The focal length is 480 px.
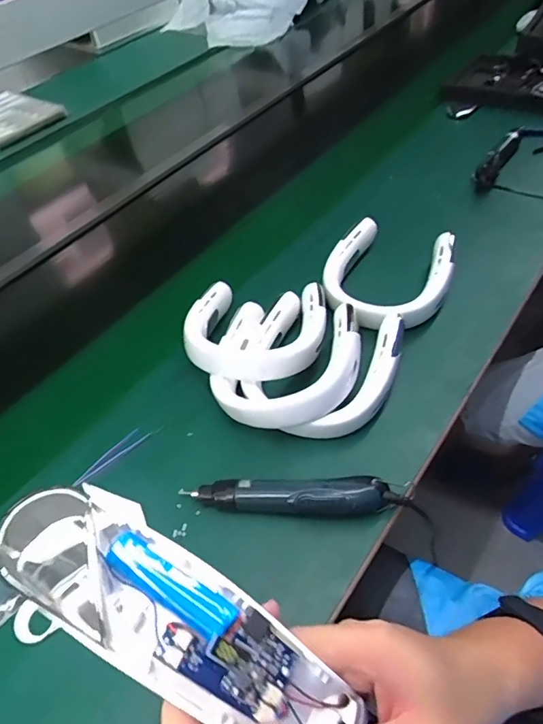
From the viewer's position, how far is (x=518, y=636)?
0.30m

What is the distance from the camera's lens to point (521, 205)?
0.96 meters

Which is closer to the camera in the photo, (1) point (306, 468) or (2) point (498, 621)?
(2) point (498, 621)

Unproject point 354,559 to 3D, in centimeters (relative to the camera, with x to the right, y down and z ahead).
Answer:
(8.9, 21.4, 51.5)

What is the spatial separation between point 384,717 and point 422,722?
18 mm

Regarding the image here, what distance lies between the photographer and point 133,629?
220 millimetres

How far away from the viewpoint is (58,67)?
6.836 ft

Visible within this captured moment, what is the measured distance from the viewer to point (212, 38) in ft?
6.11

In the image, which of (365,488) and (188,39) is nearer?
(365,488)

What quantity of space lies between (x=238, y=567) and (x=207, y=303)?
35.8 centimetres

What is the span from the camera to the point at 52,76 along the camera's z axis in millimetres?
2111

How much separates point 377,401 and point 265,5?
1762mm

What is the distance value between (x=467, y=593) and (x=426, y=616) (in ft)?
0.23

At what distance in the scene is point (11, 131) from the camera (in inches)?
54.04

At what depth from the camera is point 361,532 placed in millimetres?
518

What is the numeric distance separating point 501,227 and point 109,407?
0.93 metres

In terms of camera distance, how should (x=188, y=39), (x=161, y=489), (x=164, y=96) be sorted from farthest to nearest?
(x=164, y=96) → (x=188, y=39) → (x=161, y=489)

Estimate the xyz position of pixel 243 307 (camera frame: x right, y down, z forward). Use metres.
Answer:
(-0.041, -0.081, 0.703)

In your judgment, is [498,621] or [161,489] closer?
[498,621]

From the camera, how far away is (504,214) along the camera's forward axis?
1027 millimetres

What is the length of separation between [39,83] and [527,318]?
7.416 ft

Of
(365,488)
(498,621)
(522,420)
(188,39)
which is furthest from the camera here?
(188,39)

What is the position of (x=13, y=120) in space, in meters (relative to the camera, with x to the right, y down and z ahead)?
(-0.769, -0.720, 1.418)
